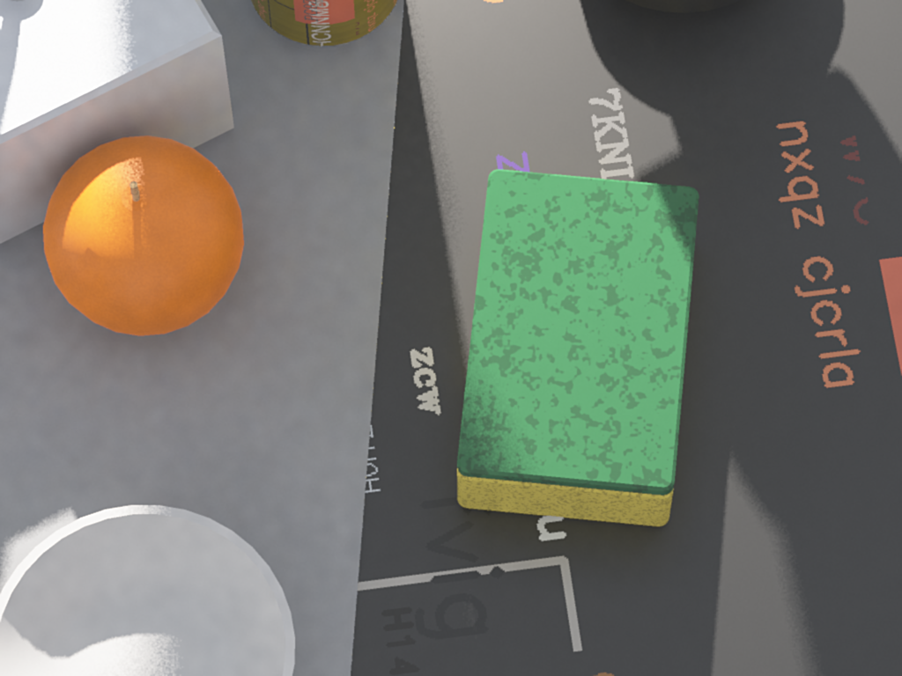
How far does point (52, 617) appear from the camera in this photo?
1.19 metres

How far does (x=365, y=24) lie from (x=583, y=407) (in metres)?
0.17

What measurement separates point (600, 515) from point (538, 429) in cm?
4.0

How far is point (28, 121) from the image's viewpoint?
3.874 feet

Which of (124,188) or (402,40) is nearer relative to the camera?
(124,188)

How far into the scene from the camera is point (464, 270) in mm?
1240

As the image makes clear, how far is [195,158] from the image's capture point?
1.20 m

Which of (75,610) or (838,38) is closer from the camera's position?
(75,610)

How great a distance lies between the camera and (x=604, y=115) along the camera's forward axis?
1.26 meters

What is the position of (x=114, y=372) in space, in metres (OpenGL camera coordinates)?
(-0.110, -0.011, -1.226)

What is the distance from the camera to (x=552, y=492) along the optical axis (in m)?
1.19

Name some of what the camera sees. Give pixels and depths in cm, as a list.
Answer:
- sponge (578, 348): 119.1 cm

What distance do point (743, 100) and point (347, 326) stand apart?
0.16m

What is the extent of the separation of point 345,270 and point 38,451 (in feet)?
0.39

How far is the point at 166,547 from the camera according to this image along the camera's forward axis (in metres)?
1.19

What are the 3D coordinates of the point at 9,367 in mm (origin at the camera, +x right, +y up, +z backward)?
(-145, -10, -1227)

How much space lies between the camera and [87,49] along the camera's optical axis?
46.85 inches
